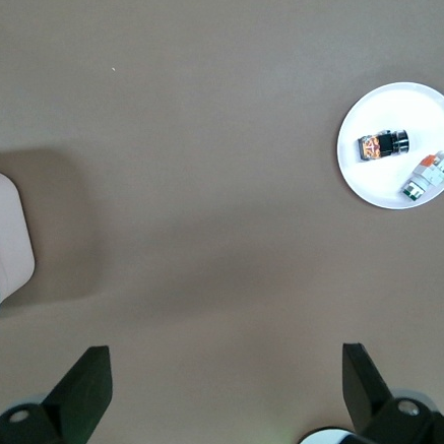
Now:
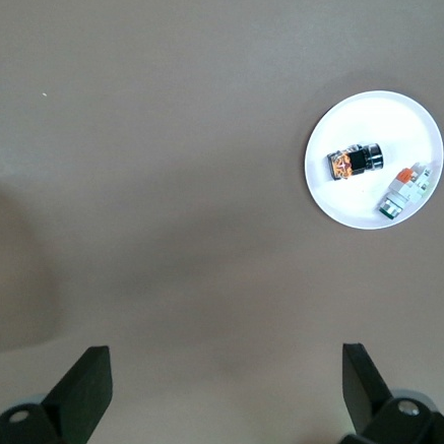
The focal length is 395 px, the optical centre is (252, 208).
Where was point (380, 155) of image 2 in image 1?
[406, 140]
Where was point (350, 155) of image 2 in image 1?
[379, 138]
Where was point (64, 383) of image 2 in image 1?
on the gripper
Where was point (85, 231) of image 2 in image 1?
[134, 193]
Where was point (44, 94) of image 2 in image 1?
[113, 69]
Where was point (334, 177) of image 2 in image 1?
[363, 157]
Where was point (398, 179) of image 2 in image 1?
[422, 164]
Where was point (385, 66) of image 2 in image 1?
[415, 62]
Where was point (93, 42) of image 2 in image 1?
[161, 26]
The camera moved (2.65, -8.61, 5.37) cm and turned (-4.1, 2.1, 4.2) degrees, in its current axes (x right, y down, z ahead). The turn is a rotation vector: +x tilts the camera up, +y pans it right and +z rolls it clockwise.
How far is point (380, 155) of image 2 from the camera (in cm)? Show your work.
In image 1: (406, 140)
Lens distortion: small
Without the rotation = (406, 140) rotated by (4.1, -2.1, -4.2) degrees = (385, 101)
Disparity in y = 101 - 155 = -54 px
Pixels from centre = 101 - 208 = -107 px
Depth = (focal length * move down - pixels from centre * move ahead) / disparity = (395 * (-8.61) - (-107) * 5.37) / (-54) = (-3400.95 - (-574.59)) / (-54) = -2826.36 / (-54) = 52.3 cm
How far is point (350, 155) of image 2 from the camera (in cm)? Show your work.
In image 1: (379, 138)
Lens distortion: small
Without the rotation = (379, 138) rotated by (4.1, -2.1, -4.2) degrees = (359, 101)
Disparity in y = 101 - 155 = -54 px
Pixels from centre = 101 - 208 = -107 px
Depth = (focal length * move down - pixels from centre * move ahead) / disparity = (395 * (-8.61) - (-107) * 5.37) / (-54) = (-3400.95 - (-574.59)) / (-54) = -2826.36 / (-54) = 52.3 cm
